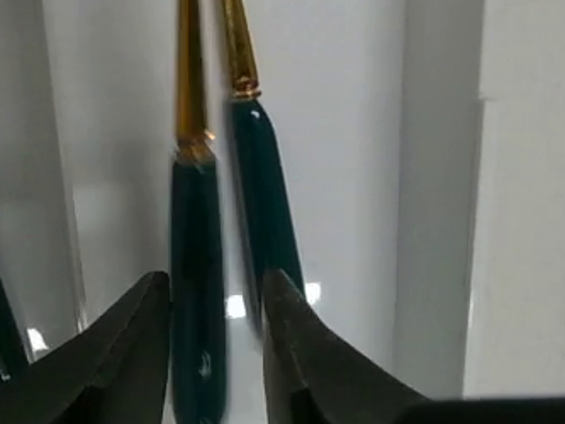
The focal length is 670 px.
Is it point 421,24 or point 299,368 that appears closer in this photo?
point 299,368

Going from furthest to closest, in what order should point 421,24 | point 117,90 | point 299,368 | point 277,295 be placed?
point 421,24, point 117,90, point 277,295, point 299,368

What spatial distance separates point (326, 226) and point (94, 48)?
87mm

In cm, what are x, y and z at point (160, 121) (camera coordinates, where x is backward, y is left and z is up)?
(-17.7, 3.3, 2.4)

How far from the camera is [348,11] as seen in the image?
18.8 centimetres

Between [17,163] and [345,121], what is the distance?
0.092 metres

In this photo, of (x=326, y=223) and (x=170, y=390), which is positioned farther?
(x=326, y=223)

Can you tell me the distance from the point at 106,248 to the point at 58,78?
0.048 m

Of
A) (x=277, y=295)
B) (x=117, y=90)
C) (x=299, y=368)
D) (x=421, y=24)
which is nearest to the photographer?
(x=299, y=368)

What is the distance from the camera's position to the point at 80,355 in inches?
3.72

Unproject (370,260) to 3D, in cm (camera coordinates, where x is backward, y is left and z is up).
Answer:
(-21.7, -2.8, -1.5)

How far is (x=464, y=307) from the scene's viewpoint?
0.200 m

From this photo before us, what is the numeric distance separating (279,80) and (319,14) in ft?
0.070

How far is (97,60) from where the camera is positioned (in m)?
0.166

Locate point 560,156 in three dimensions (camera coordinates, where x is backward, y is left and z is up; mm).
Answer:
(-238, -96, 19)

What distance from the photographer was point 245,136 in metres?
0.176

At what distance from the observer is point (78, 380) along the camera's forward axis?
3.35 inches

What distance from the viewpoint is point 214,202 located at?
0.563 ft

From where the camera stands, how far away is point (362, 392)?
0.081 metres

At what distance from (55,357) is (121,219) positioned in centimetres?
8.9

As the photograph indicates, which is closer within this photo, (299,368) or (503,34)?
(299,368)

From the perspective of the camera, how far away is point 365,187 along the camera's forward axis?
208 millimetres

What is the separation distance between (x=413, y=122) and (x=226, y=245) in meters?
0.066
